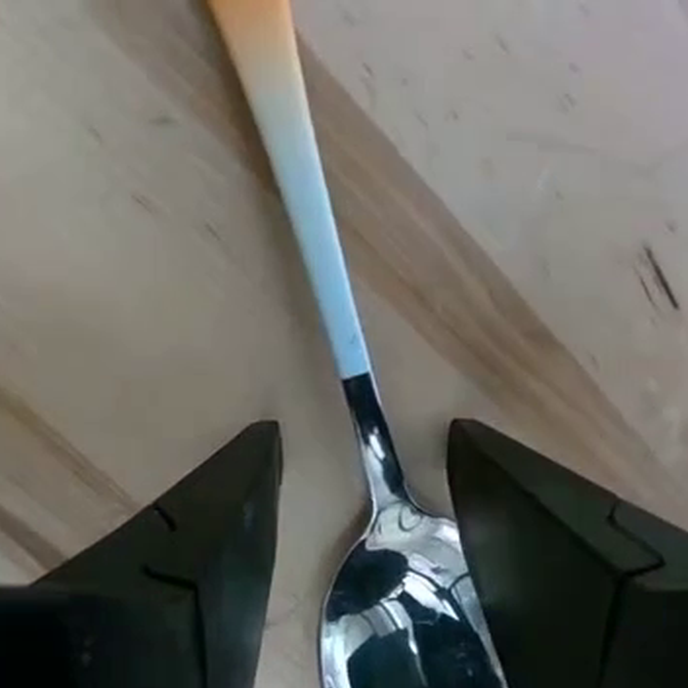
finger-to-orange-and-blue-handled metal spoon at (317, 255) gap ... 4cm
